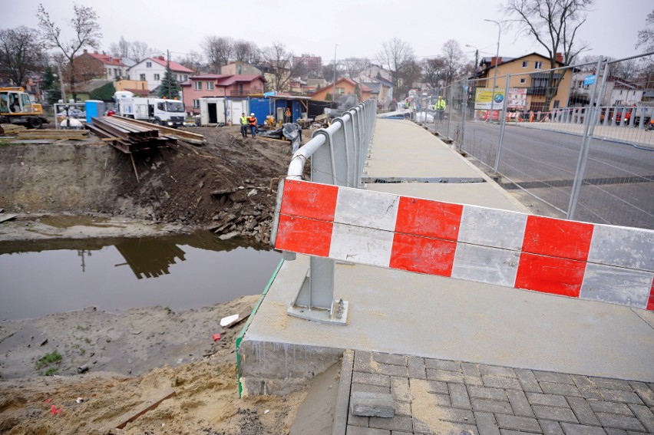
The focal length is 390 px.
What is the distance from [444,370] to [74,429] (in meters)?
3.49

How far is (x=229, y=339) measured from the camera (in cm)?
650

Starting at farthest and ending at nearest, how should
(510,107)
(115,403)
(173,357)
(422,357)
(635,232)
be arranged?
(510,107) > (173,357) > (115,403) > (422,357) > (635,232)

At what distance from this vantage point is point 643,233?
2.37 metres

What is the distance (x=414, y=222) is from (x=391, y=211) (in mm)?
160

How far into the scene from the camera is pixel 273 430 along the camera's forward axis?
9.09 feet

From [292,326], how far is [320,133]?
1.59m

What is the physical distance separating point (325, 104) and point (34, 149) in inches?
1159

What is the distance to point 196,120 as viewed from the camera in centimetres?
3684

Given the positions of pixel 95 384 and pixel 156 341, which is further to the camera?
pixel 156 341

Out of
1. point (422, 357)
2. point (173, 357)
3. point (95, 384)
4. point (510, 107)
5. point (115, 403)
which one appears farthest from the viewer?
point (510, 107)

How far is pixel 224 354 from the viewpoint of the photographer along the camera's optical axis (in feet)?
18.2

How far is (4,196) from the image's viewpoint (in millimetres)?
15516

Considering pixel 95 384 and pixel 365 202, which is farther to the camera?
pixel 95 384

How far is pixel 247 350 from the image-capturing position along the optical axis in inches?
121

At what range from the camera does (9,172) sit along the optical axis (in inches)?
638

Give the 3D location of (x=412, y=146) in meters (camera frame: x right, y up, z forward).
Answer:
(3.09, 2.58, 14.23)

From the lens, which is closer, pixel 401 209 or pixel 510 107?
pixel 401 209

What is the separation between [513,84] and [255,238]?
334 inches

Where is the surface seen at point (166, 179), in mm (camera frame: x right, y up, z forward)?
(-6584, 1579, 16219)

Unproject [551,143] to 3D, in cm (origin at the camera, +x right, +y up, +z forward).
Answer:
(455, 151, 799)

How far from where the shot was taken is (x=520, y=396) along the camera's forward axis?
2613mm

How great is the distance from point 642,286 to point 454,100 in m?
14.4
